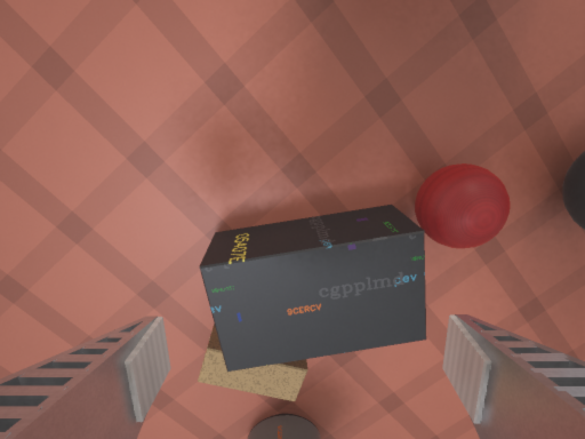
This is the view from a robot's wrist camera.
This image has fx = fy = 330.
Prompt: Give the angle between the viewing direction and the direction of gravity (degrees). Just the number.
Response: 19

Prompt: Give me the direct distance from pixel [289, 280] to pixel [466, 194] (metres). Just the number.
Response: 0.09

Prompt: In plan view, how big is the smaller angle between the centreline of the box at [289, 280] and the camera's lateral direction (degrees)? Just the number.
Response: 8

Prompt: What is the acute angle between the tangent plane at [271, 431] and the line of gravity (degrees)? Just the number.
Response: 0

